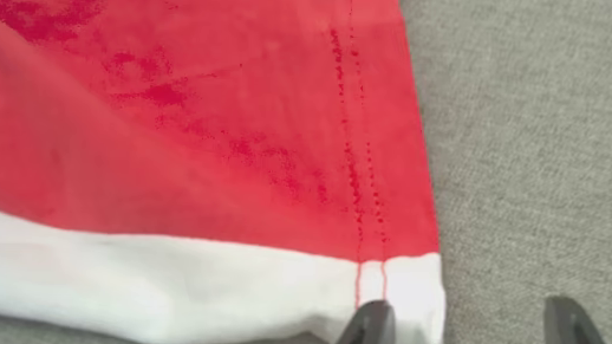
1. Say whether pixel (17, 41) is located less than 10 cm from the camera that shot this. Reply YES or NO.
NO
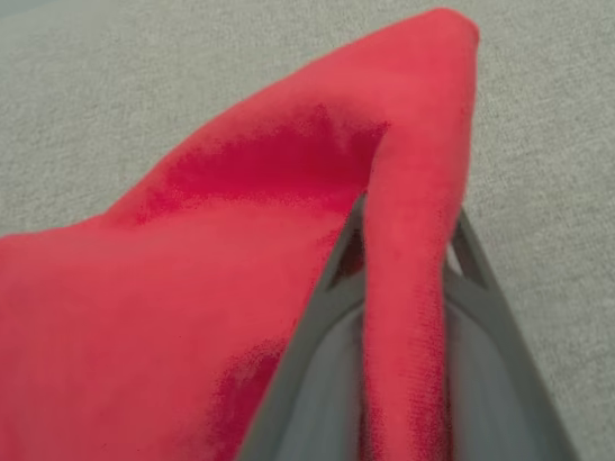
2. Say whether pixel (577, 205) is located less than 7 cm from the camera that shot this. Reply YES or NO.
NO
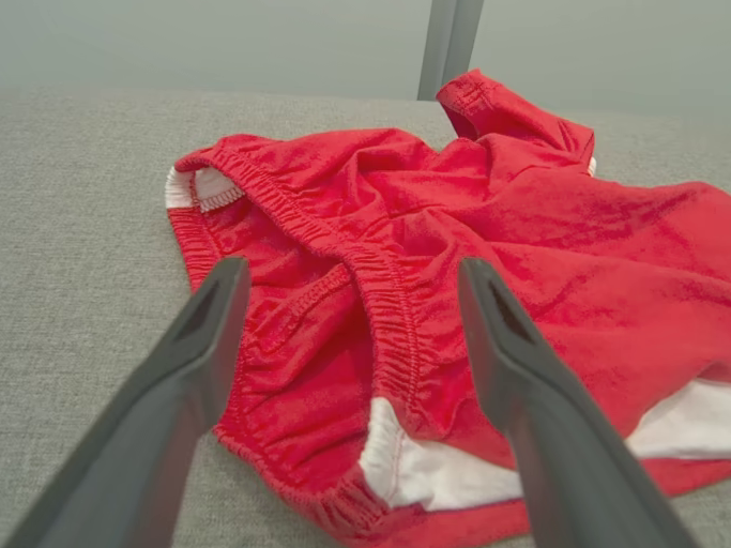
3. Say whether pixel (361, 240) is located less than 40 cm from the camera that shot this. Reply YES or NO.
YES
